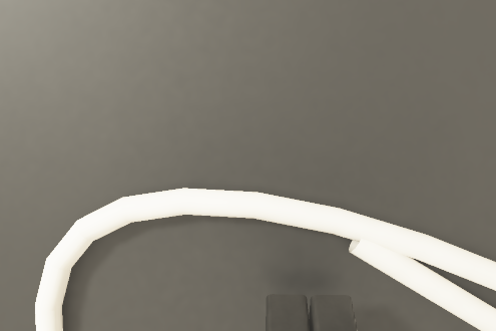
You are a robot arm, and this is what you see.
The lateral shift required before the jaws line up with the spot at pixel (123,168) is 0.043 metres left.
The lateral move that lines the hand up with the spot at pixel (70,308) is 0.058 metres left.
To be level with the spot at pixel (155,21), the gripper must still advance 0.033 metres.
The horizontal offset in the image from the tool tip to the spot at pixel (155,21) is 0.035 metres left.
